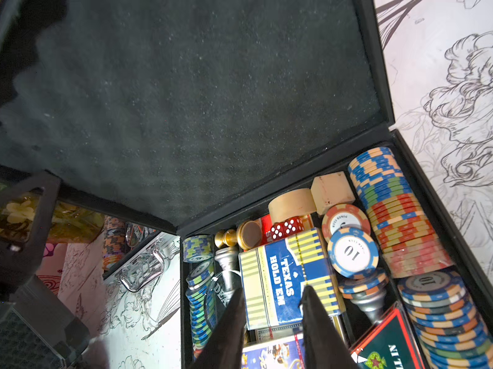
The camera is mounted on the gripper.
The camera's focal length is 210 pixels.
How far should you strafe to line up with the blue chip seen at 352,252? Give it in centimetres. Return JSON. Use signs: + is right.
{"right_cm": 6.5}
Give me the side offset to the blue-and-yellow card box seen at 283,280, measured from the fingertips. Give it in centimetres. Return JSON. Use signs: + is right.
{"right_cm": 0.9}
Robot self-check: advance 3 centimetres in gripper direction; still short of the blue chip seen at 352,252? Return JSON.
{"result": true}
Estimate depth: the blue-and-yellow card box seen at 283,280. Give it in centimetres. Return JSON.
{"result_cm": 18.9}
